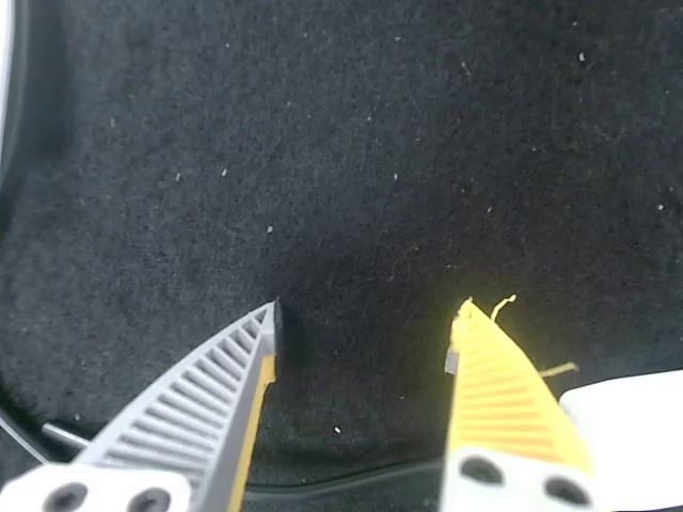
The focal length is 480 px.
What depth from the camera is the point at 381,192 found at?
124 millimetres

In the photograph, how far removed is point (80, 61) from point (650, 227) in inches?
5.94

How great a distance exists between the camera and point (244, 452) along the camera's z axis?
3.39 inches

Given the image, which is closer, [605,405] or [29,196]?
[29,196]

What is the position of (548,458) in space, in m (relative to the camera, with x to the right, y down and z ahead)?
(0.035, 0.034, 0.079)

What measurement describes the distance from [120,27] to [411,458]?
0.432 ft

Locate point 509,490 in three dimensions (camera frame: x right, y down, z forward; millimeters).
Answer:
(26, 34, 70)

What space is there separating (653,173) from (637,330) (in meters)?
0.044

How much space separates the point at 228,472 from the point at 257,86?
8.3cm

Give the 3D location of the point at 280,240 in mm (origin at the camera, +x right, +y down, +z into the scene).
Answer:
(-12, -2, 122)

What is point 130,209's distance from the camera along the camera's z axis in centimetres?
11.7

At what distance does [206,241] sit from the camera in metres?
0.120

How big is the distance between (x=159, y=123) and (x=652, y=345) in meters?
0.146

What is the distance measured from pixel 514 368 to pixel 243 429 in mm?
56

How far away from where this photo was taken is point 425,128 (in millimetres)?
123

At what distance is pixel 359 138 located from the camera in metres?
0.121

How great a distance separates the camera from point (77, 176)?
0.114 m

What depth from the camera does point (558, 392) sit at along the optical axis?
0.452 feet

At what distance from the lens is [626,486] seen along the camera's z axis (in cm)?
12.3
